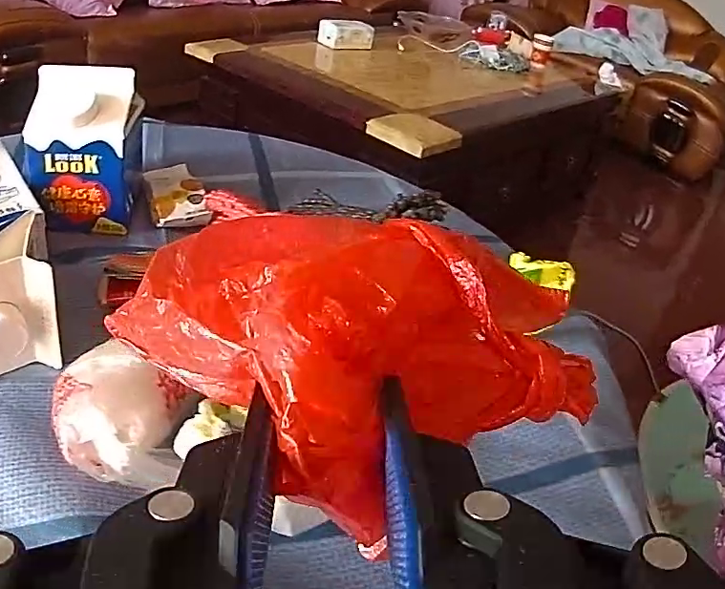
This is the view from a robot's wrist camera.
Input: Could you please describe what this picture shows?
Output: A gripper is holding a crumpled plastic bag above a cluttered table with a blue cloth, in a living room with brown sofas and a coffee table.
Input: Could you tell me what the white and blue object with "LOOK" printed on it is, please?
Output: A carton
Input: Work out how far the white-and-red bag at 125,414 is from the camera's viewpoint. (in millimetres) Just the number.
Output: 214
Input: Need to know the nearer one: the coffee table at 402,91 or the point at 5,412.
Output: point at 5,412
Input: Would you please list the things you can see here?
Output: A red plastic bag, cartons, a white-and-red bag, a coffee table, brown sofas, a tissue box and the gripper's jaws.
